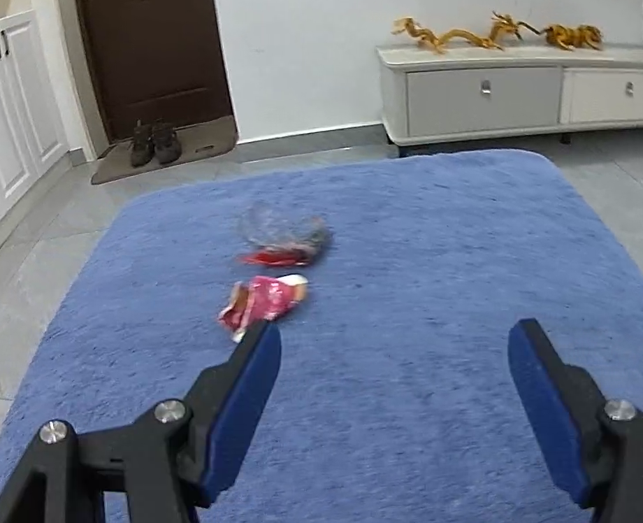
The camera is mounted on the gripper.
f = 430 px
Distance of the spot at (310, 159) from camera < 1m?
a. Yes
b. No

b

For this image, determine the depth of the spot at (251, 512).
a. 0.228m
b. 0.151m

a

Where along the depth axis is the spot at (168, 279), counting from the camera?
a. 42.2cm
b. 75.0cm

a

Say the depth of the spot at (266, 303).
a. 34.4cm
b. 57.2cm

a

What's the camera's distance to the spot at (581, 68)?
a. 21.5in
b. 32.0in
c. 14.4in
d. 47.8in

d

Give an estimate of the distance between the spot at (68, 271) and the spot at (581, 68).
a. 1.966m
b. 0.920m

a

